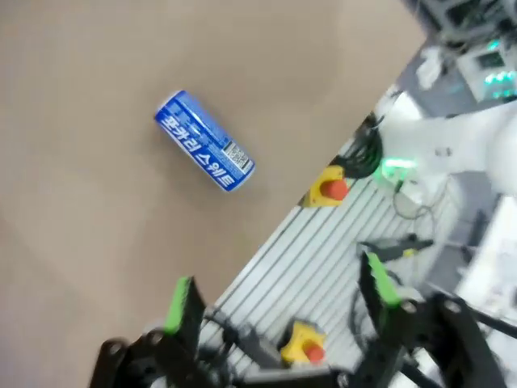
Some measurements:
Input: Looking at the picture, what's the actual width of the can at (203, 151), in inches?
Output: Approx. 2.0 in.
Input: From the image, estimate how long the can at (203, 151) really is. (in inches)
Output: Approx. 5.2 in.
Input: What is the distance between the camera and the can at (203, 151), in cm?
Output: Approx. 33.0 cm.
